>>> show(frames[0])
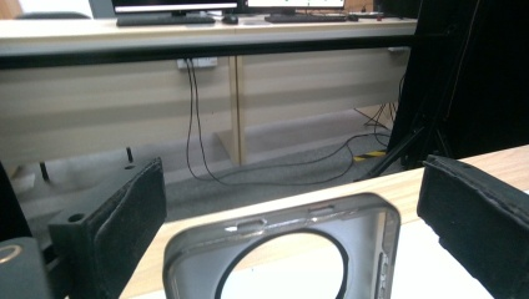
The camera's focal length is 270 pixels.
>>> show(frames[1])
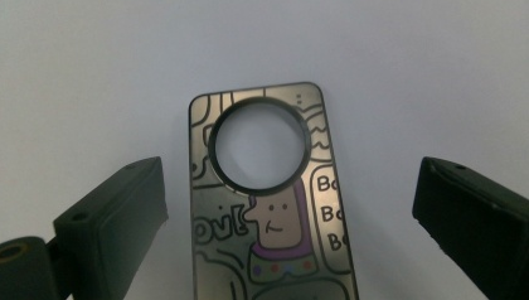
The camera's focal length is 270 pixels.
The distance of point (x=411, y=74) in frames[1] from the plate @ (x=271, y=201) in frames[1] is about twelve centimetres.
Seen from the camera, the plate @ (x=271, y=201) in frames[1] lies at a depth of fourteen centimetres.
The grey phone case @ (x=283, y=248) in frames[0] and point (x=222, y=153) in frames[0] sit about one hundred forty-seven centimetres from each other.
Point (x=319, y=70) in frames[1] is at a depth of seventeen centimetres.
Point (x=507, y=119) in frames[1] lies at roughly sixteen centimetres from the camera.
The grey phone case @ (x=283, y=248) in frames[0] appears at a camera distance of twenty-seven centimetres.
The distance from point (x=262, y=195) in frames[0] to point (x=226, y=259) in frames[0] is one hundred thirty-three centimetres.
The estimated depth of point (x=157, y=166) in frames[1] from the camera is eight centimetres.
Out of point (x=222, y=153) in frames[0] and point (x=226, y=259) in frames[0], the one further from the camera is point (x=222, y=153) in frames[0].
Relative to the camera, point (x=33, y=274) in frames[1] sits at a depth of five centimetres.
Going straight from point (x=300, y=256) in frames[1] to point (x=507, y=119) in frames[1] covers fourteen centimetres.
